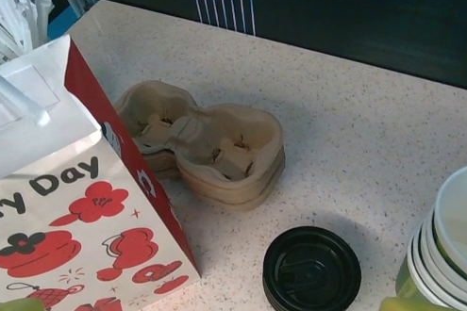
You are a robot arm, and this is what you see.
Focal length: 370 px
(1) To help someone find the brown pulp cup carrier @ (x=224, y=147), should I tell them to look left of the round black lid @ (x=311, y=270) in the image?
Solution: yes
(2) From the camera's perspective, is 'to the right of the brown pulp cup carrier @ (x=224, y=147)' a wrong description of where the round black lid @ (x=311, y=270) is?
Solution: no
